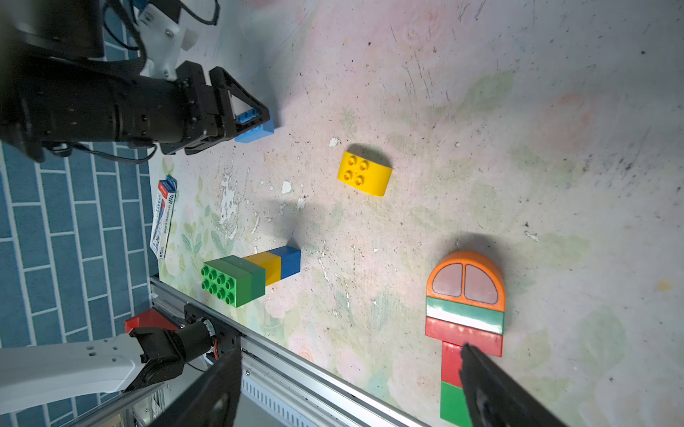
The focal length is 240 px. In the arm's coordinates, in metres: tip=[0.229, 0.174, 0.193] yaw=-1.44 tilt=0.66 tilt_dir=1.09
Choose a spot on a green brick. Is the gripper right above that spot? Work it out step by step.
Green brick: pixel (447, 402)
Where the gripper would land: (435, 266)
Offset right in the picture ≈ 0.016 m
Offset up in the picture ≈ -0.121 m
Picture right, in the arm's axes = (cos(yaw), sin(yaw)) = (cos(-1.44), sin(-1.44)) = (0.130, -0.991)
Picture up, in the arm's axes = (-sin(yaw), cos(yaw)) = (0.991, 0.130)
Move = offset right × picture right + offset up × picture up = 0.016 × (0.130, -0.991) + (-0.121) × (0.991, 0.130) = (-0.118, -0.032) m
Goal = tip + move = (0.229, 0.174) + (-0.118, -0.032) = (0.111, 0.142) m
Distance to move = √((-0.118)² + (-0.032)²) = 0.122 m
Lined up (within 0.02 m)? 0.122 ≥ 0.02, so no
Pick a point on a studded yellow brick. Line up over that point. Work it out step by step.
Studded yellow brick: pixel (362, 174)
Where the gripper would land: (435, 266)
Offset right in the picture ≈ -0.082 m
Offset up in the picture ≈ 0.080 m
Picture right, in the arm's axes = (cos(yaw), sin(yaw)) = (cos(-1.44), sin(-1.44)) = (0.130, -0.991)
Picture up, in the arm's axes = (-sin(yaw), cos(yaw)) = (0.991, 0.130)
Move = offset right × picture right + offset up × picture up = -0.082 × (0.130, -0.991) + 0.080 × (0.991, 0.130) = (0.069, 0.092) m
Goal = tip + move = (0.229, 0.174) + (0.069, 0.092) = (0.298, 0.266) m
Distance to move = √(0.069² + 0.092²) = 0.115 m
Already lined up (within 0.02 m)? 0.115 ≥ 0.02, so no
